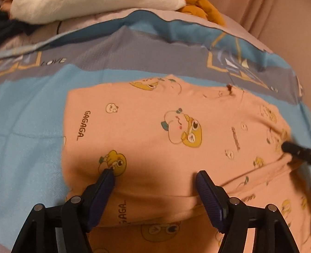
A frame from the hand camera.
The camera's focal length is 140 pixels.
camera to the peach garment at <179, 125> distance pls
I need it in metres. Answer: 0.141 m.
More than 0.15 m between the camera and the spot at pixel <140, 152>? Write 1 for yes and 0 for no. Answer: 0
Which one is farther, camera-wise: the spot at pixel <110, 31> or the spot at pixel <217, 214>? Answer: The spot at pixel <110, 31>.
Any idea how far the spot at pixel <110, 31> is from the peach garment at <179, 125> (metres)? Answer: 0.271 m.
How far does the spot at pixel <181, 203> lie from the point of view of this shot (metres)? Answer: 0.099 m.
